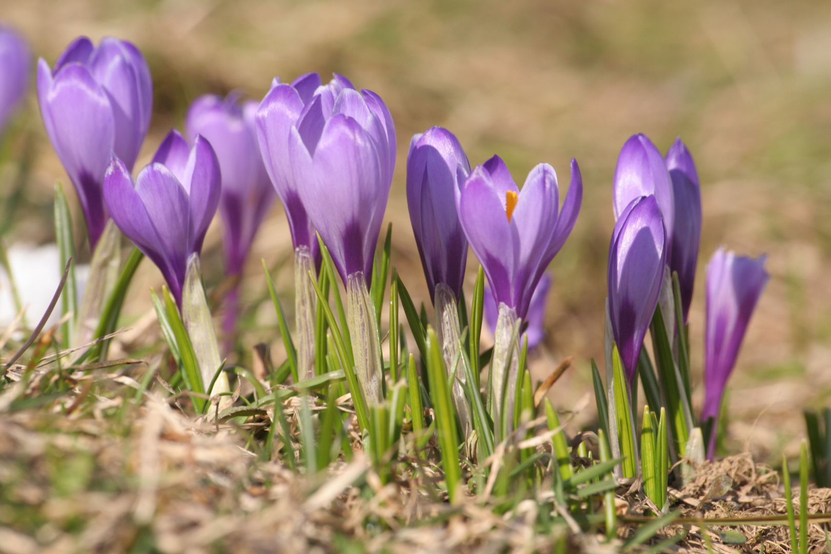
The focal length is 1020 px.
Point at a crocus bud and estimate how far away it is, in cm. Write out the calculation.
Pixel: (96, 115)
Edge pixels: (92, 246), (102, 40)
Size in pixels = sqrt((102 - 92)^2 + (246 - 40)^2) = 206 px
Real size ≈ 6.5 cm
Distance from the camera = focal length * real size / size in pixels = 1020 * 6.5 / 206 = 32.2 cm
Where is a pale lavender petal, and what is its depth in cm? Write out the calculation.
Pixel: (79, 134)
Edge pixels: (65, 65), (97, 240)
Size in pixels = sqrt((97 - 65)^2 + (240 - 65)^2) = 178 px
Real size ≈ 5.4 cm
Distance from the camera = focal length * real size / size in pixels = 1020 * 5.4 / 178 = 30.9 cm
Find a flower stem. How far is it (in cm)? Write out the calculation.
Pixel: (452, 351)
Edge pixels: (440, 283), (469, 453)
Size in pixels = sqrt((469 - 440)^2 + (453 - 283)^2) = 172 px
Real size ≈ 4.8 cm
Distance from the camera = focal length * real size / size in pixels = 1020 * 4.8 / 172 = 28.5 cm
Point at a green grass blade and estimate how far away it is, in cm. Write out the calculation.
Pixel: (443, 414)
Edge pixels: (429, 327), (454, 501)
Size in pixels = sqrt((454 - 429)^2 + (501 - 327)^2) = 176 px
Real size ≈ 4.4 cm
Distance from the camera = focal length * real size / size in pixels = 1020 * 4.4 / 176 = 25.5 cm
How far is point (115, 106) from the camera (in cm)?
31.9
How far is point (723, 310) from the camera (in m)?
0.335
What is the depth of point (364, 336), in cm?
27.7
